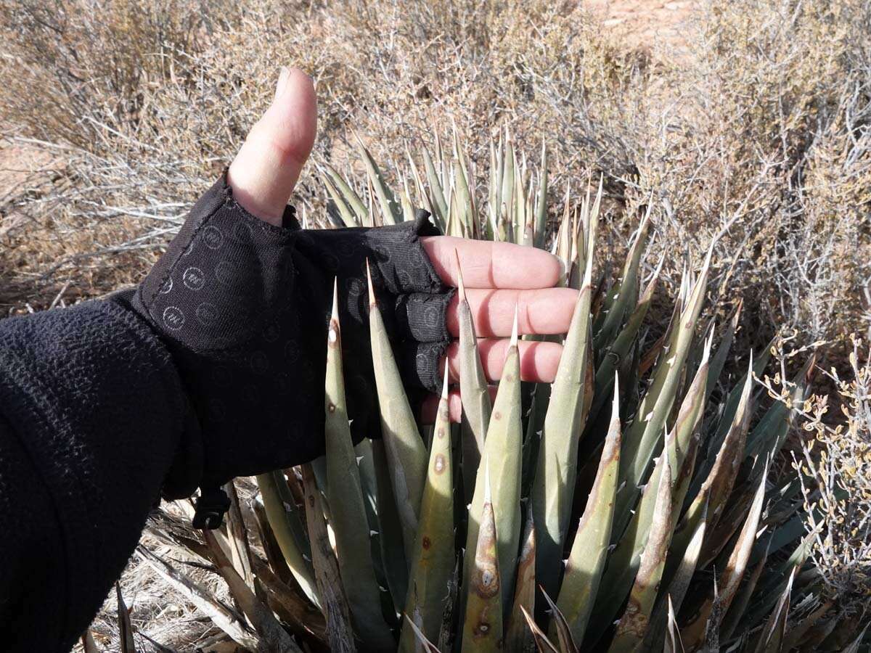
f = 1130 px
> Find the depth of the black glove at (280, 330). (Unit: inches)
19.6in.
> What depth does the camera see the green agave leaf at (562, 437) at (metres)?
0.451m.
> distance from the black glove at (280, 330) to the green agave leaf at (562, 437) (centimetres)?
13.4cm.
